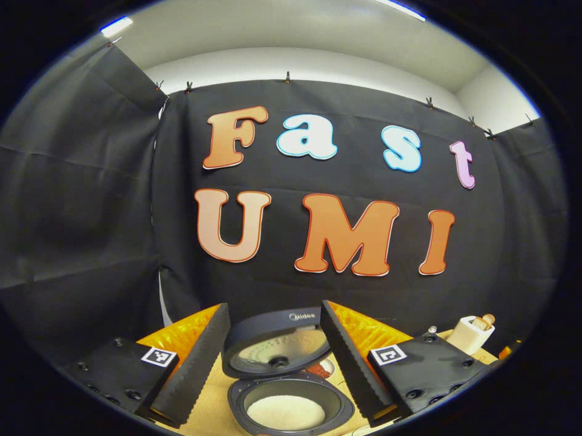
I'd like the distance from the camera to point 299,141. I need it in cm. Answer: 70.9 cm.
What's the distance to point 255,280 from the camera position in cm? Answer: 70.2 cm.
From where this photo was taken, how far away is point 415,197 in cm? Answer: 66.3 cm.
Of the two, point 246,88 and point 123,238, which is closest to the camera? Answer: Point 123,238.
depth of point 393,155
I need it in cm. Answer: 68.0 cm.
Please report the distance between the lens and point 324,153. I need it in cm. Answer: 69.9 cm.
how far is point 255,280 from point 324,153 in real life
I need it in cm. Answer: 60.4 cm.
